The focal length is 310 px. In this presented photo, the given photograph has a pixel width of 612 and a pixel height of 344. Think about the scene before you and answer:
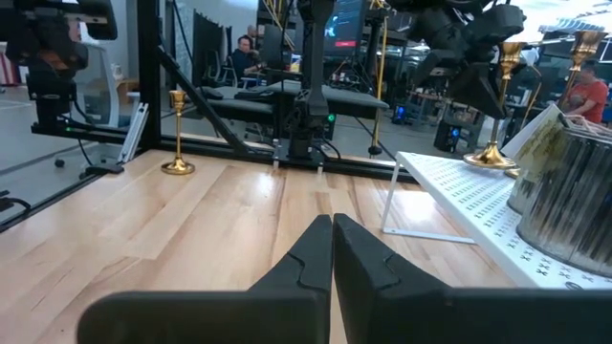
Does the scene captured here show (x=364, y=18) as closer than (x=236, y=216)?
No

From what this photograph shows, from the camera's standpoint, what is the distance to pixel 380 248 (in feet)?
0.25

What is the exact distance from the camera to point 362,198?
64.6cm

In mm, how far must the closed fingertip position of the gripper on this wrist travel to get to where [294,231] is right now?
380

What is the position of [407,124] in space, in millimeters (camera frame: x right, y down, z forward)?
(1579, -752, 4735)

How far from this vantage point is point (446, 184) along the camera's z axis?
362 mm

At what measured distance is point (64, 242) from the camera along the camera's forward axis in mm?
380

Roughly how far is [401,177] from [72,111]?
0.83 m

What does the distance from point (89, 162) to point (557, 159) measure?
2.358 ft

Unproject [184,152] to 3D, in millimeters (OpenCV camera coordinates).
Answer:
(-293, -53, 761)

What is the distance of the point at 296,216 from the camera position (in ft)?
1.73

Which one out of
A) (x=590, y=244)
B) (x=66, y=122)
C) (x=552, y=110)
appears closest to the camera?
(x=590, y=244)

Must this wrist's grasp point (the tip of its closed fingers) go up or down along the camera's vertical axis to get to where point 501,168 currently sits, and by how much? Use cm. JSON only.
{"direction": "up", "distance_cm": 2.6}

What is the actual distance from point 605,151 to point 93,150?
0.84m

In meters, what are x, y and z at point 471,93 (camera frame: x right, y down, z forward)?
(0.237, -0.114, 0.437)

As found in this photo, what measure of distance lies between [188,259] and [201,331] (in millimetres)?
380

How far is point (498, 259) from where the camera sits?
0.755 ft

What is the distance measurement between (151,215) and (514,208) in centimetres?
47.1

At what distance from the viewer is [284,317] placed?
0.04 metres

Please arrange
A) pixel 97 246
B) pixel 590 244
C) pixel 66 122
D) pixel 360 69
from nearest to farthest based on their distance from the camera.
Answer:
pixel 590 244 → pixel 97 246 → pixel 66 122 → pixel 360 69

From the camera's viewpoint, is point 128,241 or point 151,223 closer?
point 128,241

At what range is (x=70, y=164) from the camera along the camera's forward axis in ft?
1.99

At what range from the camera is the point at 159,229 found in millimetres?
435

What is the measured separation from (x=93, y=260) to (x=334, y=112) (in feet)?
3.09

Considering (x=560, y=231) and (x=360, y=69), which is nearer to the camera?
(x=560, y=231)

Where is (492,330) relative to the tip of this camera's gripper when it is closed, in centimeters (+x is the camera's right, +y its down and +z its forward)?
(1.2, 0.0, -7.3)

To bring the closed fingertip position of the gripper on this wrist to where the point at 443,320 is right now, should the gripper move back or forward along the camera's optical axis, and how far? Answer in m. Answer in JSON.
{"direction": "back", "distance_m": 0.072}
